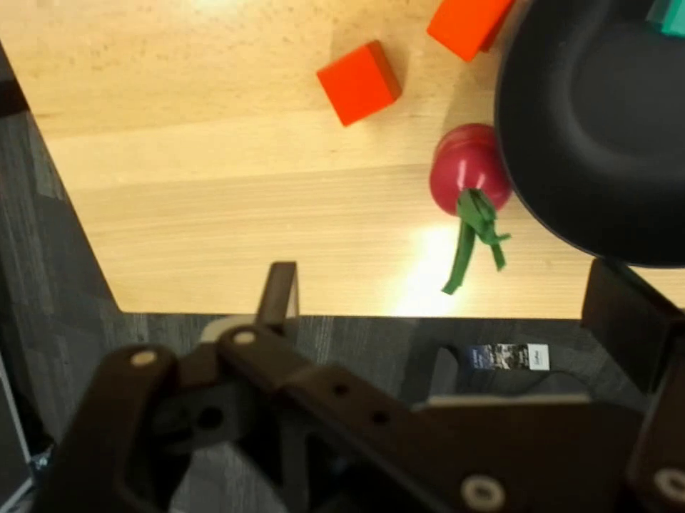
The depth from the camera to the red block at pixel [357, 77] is 0.309 meters.
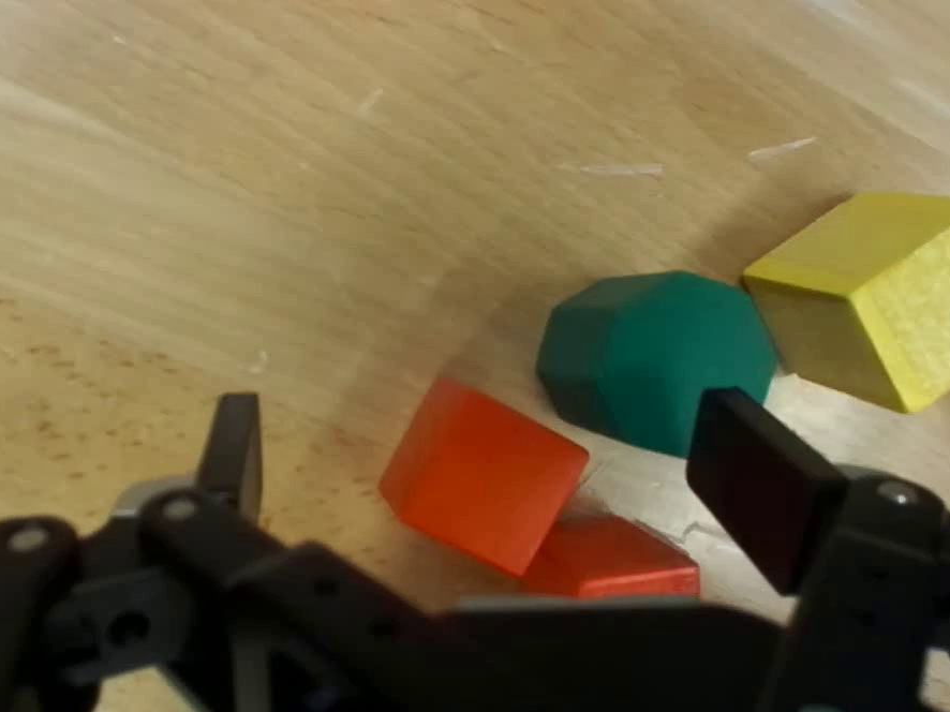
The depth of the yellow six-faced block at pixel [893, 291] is 0.172 meters.
